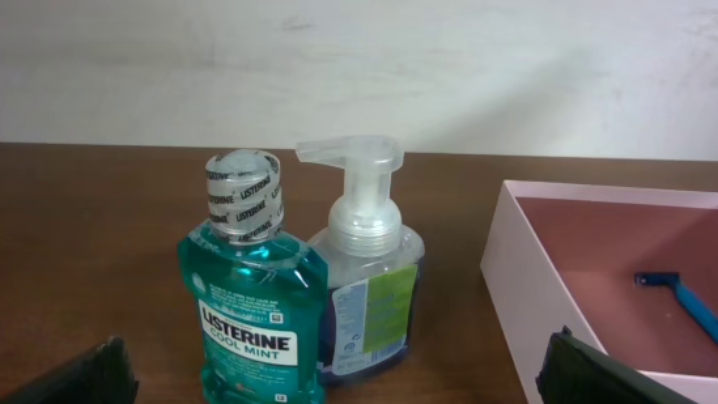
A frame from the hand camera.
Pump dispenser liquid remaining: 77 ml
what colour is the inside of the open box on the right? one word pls Pink
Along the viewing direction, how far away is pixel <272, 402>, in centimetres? 23.0 centimetres
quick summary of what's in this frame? A mouthwash bottle and a pump dispenser stand on a brown surface next to an open box with a small handled item inside, with gripper fingers at the bottom edge.
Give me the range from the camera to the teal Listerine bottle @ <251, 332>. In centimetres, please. 19.9 centimetres
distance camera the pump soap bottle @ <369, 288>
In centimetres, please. 23.8 centimetres
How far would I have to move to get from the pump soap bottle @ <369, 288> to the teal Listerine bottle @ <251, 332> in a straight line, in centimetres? 7.0 centimetres
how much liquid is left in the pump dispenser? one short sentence The pump dispenser has 77 ml of liquid left.
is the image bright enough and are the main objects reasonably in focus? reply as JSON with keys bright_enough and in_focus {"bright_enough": true, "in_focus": true}
